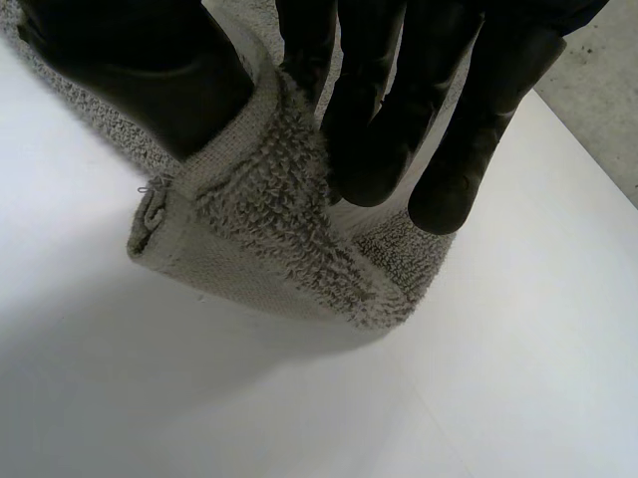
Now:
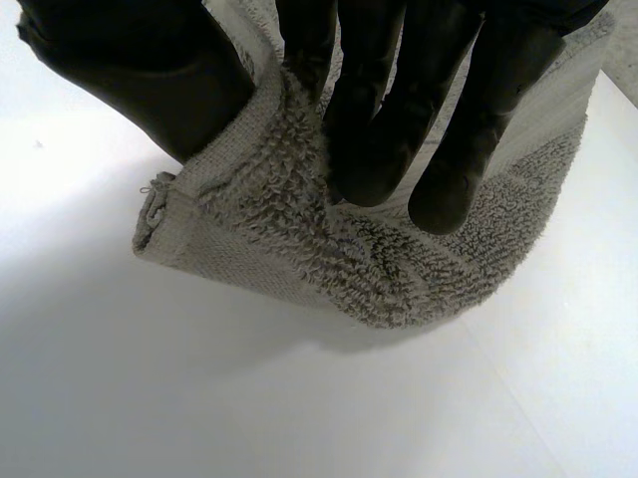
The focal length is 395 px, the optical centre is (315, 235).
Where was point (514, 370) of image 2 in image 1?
[417, 365]
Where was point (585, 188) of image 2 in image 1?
[502, 195]
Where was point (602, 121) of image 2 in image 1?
[525, 132]
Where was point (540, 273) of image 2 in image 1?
[451, 275]
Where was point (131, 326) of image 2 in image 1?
[43, 339]
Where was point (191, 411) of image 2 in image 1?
[100, 415]
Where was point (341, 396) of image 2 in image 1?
[247, 395]
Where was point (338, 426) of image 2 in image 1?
[242, 422]
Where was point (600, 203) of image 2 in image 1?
[515, 208]
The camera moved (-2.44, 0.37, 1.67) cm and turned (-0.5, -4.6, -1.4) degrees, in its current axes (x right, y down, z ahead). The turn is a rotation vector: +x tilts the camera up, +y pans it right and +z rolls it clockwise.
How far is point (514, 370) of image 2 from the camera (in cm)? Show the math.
Match in image 1: (417, 365)
Lens distortion: small
With the camera's turn undone = (417, 365) rotated by (0.5, 4.6, 1.4) degrees = (448, 367)
Shift in x = 448 - 514 = -66 px
Pixels from centre = 448 - 315 = 133 px
Depth = (focal length * move right - pixels from centre * move ahead) / shift = (395 * (-2.44) - 133 * 1.67) / (-66) = (-963.8 - 222.11) / (-66) = -1185.91 / (-66) = 18.0 cm
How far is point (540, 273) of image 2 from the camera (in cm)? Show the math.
Match in image 1: (451, 275)
Lens distortion: small
With the camera's turn undone = (451, 275) rotated by (0.5, 4.6, 1.4) degrees = (486, 277)
Shift in x = 486 - 540 = -54 px
Pixels from centre = 486 - 315 = 171 px
Depth = (focal length * move right - pixels from centre * move ahead) / shift = (395 * (-2.44) - 171 * 1.67) / (-54) = (-963.8 - 285.57) / (-54) = -1249.37 / (-54) = 23.1 cm
